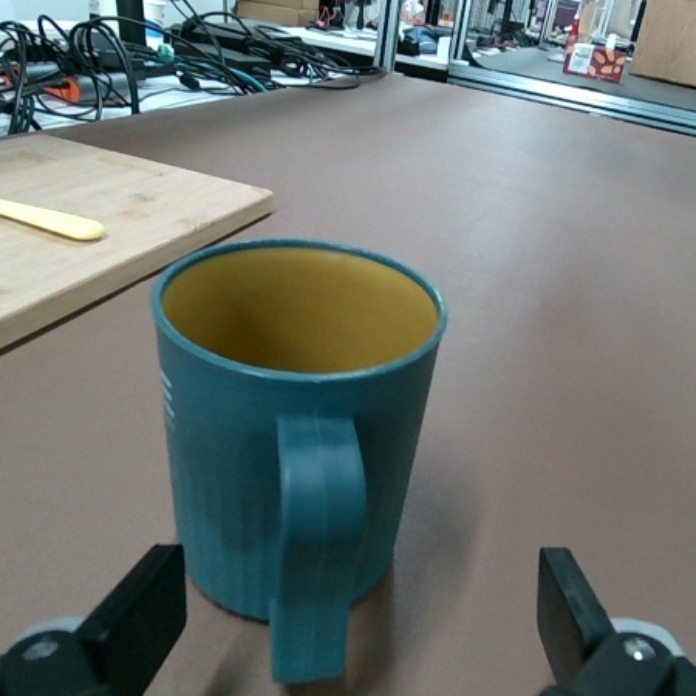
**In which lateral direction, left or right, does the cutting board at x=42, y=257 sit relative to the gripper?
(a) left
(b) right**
a

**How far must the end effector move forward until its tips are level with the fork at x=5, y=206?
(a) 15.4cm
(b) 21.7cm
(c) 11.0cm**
b

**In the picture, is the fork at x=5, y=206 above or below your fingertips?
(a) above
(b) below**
a

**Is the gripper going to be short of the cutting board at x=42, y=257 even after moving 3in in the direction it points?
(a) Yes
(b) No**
a

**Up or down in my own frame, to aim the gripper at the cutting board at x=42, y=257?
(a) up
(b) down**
a

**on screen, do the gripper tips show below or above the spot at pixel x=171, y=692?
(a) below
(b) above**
b

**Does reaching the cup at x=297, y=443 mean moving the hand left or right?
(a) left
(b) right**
a

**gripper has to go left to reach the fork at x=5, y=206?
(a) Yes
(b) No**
a

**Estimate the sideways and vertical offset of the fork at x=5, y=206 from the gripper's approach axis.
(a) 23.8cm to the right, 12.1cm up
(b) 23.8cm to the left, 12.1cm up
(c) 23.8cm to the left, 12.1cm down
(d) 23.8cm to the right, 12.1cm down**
b

